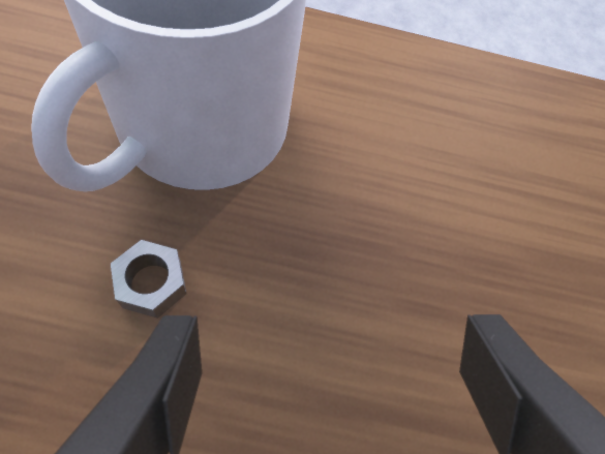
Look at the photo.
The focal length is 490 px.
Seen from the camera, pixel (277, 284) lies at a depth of 20.9 cm.
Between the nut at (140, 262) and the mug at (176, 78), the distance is 7.9 cm.
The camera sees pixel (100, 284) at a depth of 20.0 cm.
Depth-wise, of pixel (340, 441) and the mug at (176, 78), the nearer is the mug at (176, 78).
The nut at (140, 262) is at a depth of 19.8 cm.
